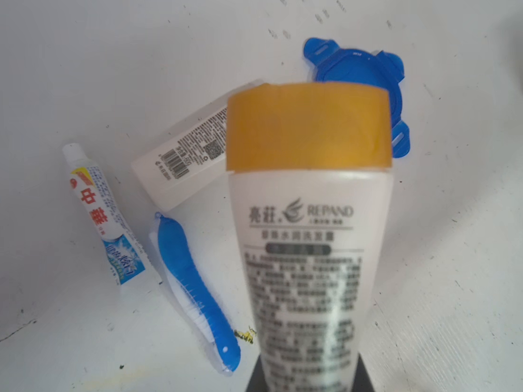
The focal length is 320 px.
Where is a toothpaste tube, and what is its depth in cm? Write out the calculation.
Position in the image: (125, 252)
Endpoints: (66, 145), (136, 275)
Apparent span = √((136 − 66)² + (275 − 145)²) = 148 px
Real span ≈ 9.8 cm
Depth = focal length × real span ÷ apparent span = 320 × 9.8 ÷ 148 = 21.2 cm
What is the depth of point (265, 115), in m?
0.060
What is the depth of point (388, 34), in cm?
32.3
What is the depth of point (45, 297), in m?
0.194
